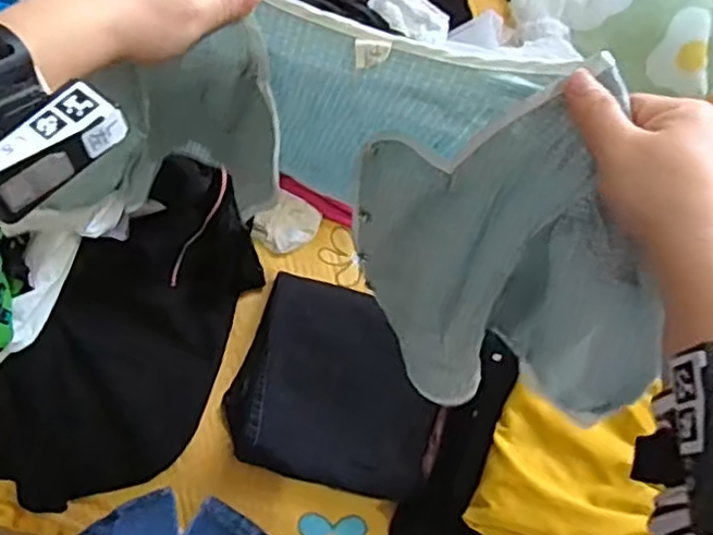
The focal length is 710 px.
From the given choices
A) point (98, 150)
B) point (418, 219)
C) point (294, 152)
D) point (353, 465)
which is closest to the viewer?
point (98, 150)

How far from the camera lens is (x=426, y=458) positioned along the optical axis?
0.94 metres

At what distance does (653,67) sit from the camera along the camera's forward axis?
3.821ft

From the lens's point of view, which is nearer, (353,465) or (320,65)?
(320,65)

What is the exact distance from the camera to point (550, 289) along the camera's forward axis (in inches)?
18.72

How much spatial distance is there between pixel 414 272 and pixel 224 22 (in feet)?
0.88

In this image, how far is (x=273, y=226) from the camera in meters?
1.01

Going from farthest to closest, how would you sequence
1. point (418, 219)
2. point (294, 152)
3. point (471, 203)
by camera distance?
point (294, 152) → point (418, 219) → point (471, 203)

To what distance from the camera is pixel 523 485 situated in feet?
2.52

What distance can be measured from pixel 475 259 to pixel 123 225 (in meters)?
0.51

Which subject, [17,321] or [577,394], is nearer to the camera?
[577,394]

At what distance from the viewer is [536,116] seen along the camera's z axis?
44.1cm

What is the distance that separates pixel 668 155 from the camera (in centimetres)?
38.1

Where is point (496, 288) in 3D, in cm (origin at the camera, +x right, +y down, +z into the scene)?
(9.2, 1.4, 52.7)

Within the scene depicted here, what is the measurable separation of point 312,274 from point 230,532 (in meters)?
0.60

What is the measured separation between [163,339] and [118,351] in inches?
2.48

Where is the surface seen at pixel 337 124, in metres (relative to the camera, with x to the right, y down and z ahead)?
(-0.018, -0.114, 0.577)

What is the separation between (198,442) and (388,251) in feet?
1.37

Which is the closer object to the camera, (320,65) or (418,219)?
(320,65)

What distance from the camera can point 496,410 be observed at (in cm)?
80.9

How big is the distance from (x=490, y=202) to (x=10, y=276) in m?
0.63

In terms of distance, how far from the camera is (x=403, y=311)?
663 millimetres

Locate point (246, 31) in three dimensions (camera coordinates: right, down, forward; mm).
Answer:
(-70, -149, 442)
